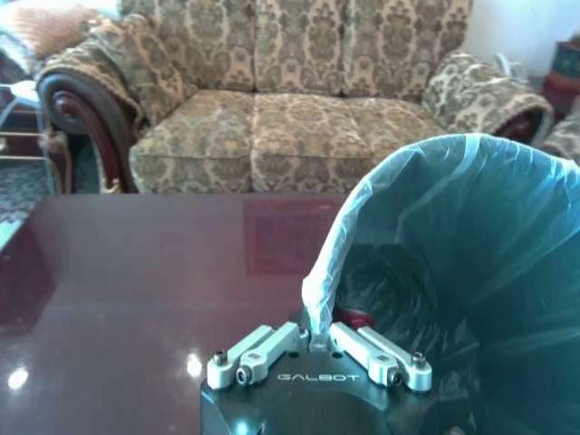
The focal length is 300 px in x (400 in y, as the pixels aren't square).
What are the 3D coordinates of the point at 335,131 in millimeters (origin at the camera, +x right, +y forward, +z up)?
(202, 1466, 331)

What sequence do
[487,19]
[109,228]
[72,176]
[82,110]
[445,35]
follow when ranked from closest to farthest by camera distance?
[109,228], [82,110], [72,176], [445,35], [487,19]

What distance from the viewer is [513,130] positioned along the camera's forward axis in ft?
4.75

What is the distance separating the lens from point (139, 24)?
4.694 ft

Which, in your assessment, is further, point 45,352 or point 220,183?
point 220,183

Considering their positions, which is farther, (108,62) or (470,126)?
(470,126)

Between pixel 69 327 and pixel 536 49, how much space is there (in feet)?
9.80

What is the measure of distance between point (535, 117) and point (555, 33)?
123.8 centimetres

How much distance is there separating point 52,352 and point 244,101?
130.2 cm

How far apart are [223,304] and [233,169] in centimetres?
74.6

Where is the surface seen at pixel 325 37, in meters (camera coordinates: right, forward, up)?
(0.180, 1.727, 0.807)

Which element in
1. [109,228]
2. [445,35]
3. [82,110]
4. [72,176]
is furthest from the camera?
[445,35]

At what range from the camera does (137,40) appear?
1351mm

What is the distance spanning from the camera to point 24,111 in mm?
1299

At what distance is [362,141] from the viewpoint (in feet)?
4.79

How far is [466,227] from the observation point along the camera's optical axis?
28.4 centimetres

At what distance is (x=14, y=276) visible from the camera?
27.49 inches

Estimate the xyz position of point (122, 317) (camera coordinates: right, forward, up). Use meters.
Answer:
(-0.379, 0.643, -0.160)

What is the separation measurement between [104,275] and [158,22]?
1286mm

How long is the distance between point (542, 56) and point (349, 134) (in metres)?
1.87

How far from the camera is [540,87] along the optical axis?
2.10 m

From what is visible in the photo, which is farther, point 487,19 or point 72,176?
point 487,19

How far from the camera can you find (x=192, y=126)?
137.6cm
